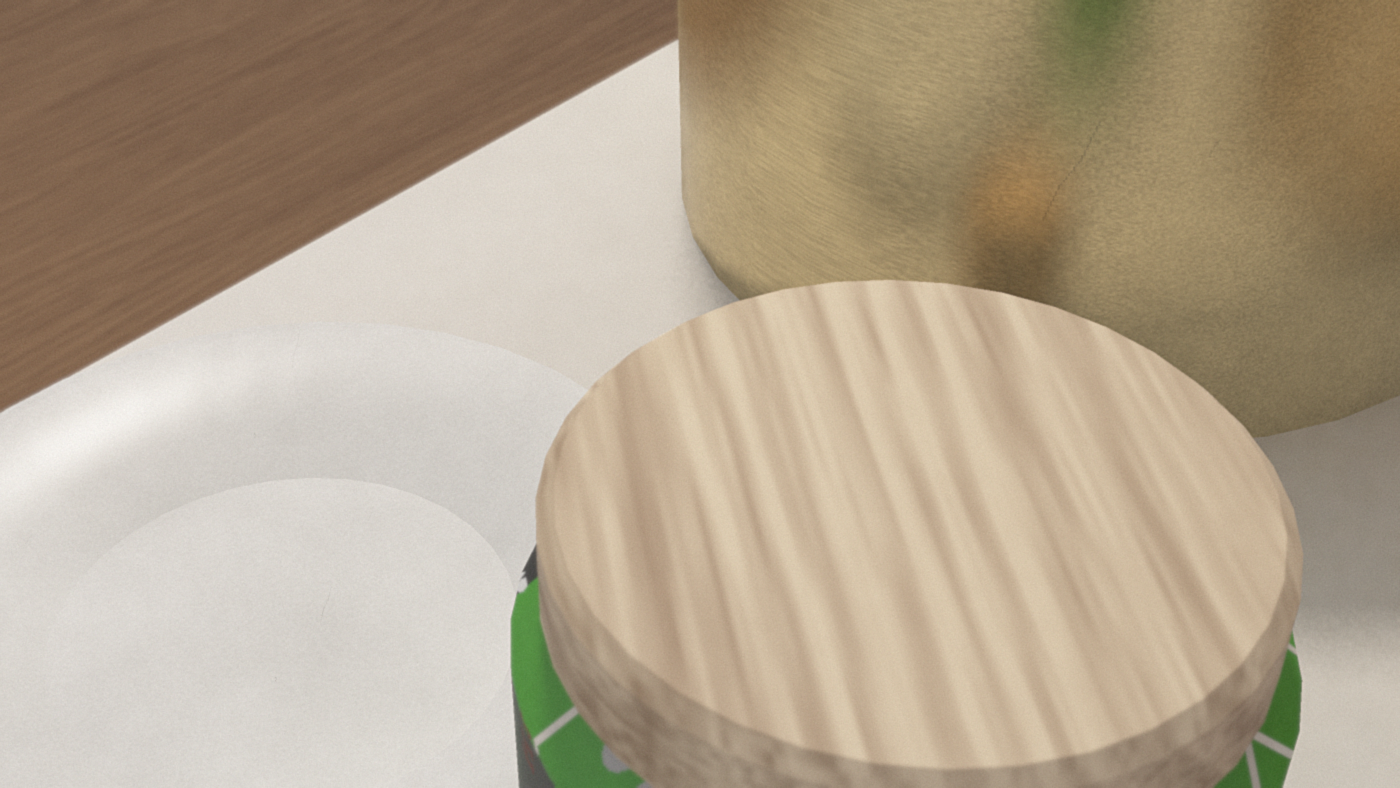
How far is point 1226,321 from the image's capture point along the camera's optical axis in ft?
1.250

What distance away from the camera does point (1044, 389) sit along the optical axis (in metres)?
0.220

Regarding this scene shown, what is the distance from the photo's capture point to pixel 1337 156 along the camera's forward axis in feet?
1.179

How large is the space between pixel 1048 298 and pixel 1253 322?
40 mm

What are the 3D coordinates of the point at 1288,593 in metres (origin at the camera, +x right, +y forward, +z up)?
(0.058, 0.196, -0.020)

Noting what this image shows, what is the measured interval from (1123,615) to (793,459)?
3.9 cm

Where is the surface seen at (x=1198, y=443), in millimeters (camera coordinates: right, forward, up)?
(54, 213, -5)

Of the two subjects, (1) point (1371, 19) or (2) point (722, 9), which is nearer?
(1) point (1371, 19)

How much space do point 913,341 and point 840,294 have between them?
0.039 feet

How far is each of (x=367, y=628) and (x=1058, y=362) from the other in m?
0.169

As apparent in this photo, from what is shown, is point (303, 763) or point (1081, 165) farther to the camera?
point (1081, 165)

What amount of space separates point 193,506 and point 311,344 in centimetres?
4.2

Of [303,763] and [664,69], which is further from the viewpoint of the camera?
[664,69]

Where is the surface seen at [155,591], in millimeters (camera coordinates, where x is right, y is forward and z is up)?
(-99, 358, -36)

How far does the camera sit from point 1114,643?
189 millimetres

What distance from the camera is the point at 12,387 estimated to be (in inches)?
68.17

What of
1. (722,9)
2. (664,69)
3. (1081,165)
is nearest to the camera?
(1081,165)

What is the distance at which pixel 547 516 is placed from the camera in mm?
203

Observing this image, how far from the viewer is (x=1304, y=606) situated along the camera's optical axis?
1.197 feet

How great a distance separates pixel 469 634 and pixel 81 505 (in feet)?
0.263

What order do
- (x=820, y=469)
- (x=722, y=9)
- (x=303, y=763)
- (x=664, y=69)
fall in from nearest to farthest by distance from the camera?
(x=820, y=469) < (x=303, y=763) < (x=722, y=9) < (x=664, y=69)

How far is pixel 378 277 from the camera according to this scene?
443mm

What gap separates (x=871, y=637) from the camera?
0.189 m
